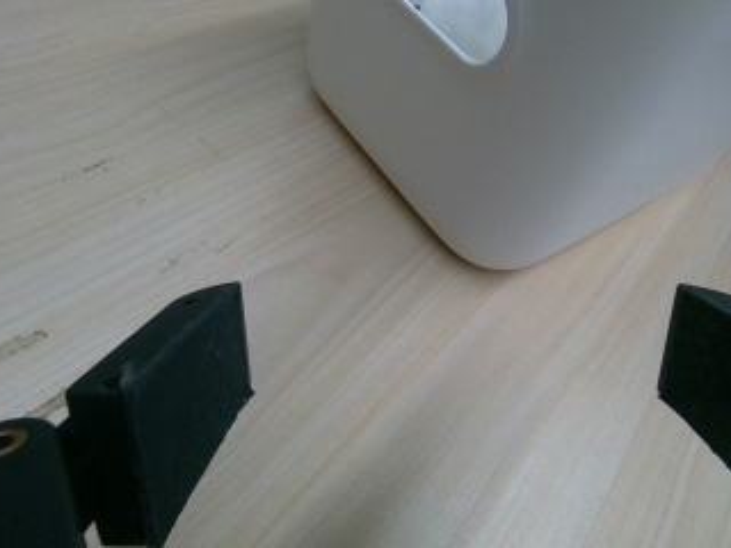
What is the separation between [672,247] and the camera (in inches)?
10.39

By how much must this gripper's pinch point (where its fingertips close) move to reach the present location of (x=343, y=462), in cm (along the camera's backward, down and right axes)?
(-5.4, 5.6, -2.7)

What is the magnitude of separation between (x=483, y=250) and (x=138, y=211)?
14.2 cm

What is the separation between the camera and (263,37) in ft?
0.96

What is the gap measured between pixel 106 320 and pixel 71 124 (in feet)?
0.33

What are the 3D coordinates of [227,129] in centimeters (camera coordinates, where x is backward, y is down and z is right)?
(-24.3, -7.0, -6.5)

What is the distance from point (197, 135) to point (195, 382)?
0.604ft

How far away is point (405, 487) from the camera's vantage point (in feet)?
0.54

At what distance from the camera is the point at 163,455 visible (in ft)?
0.23

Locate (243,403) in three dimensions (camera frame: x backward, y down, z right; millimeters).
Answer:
(-98, 25, -23)

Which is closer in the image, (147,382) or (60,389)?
(147,382)

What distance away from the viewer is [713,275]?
258 mm

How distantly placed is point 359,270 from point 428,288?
3.1 cm

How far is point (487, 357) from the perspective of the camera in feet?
0.65

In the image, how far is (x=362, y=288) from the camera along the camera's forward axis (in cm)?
20.6

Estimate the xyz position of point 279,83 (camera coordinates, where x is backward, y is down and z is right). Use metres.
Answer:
(-0.272, -0.103, -0.046)

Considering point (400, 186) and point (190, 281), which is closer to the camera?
point (190, 281)

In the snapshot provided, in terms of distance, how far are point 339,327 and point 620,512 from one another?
0.12 meters

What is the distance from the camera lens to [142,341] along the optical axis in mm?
74

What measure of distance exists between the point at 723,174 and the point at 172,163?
0.35 m

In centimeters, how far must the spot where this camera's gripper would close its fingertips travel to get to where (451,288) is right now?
10.6

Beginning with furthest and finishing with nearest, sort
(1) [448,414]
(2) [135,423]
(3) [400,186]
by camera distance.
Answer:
(3) [400,186]
(1) [448,414]
(2) [135,423]

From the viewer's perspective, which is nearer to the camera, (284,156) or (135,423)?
(135,423)

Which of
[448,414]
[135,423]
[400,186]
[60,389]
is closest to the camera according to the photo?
[135,423]

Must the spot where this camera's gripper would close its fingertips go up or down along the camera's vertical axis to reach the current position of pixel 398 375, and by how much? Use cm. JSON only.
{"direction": "down", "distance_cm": 3.2}

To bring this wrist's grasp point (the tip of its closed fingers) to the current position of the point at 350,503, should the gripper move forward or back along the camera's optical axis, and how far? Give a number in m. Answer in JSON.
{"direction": "forward", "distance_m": 0.047}

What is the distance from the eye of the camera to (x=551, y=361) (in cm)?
20.4
